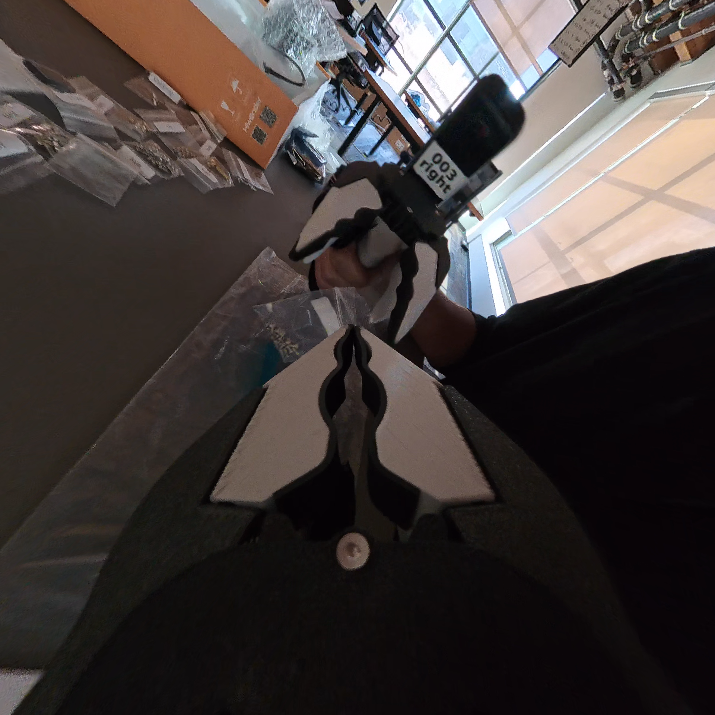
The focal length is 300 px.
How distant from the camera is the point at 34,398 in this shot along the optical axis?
0.151m

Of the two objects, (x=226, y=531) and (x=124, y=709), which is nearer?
(x=124, y=709)

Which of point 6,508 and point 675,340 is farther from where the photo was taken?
point 675,340

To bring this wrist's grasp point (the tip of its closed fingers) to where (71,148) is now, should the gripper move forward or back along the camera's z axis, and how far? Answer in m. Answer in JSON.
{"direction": "forward", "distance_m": 0.069}

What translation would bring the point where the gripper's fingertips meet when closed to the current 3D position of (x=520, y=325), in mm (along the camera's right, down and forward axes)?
(216, -28, 244)

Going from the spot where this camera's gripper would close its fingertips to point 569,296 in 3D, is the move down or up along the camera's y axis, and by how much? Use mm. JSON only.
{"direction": "up", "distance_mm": 62}

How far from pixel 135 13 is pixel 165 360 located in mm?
378

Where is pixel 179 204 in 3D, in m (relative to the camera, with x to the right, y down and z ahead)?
(-0.165, -0.142, 0.277)

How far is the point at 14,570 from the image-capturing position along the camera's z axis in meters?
0.123

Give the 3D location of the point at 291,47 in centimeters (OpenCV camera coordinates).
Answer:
(-10.4, -48.6, 47.0)

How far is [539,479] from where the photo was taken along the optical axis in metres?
0.068

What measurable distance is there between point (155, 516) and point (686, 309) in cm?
39.2

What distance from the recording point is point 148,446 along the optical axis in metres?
0.172

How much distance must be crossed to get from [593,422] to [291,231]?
1.248ft

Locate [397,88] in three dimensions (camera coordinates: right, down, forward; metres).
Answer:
(0.618, -4.199, 4.675)

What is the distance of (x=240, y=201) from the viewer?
34.1 centimetres

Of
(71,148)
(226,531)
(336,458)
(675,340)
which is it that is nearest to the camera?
(226,531)

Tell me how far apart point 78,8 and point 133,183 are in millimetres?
233

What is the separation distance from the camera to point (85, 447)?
15.5 centimetres

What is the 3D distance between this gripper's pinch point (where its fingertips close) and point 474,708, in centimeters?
13.0

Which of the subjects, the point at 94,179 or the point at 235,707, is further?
the point at 94,179

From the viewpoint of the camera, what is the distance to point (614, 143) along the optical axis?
12.018 ft

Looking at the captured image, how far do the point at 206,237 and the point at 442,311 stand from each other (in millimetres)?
300

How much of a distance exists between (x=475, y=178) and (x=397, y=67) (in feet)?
13.754

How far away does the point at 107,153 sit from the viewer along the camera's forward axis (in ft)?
0.802

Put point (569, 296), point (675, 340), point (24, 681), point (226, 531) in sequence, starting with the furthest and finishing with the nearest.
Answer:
point (569, 296)
point (675, 340)
point (24, 681)
point (226, 531)

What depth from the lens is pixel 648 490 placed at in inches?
8.19
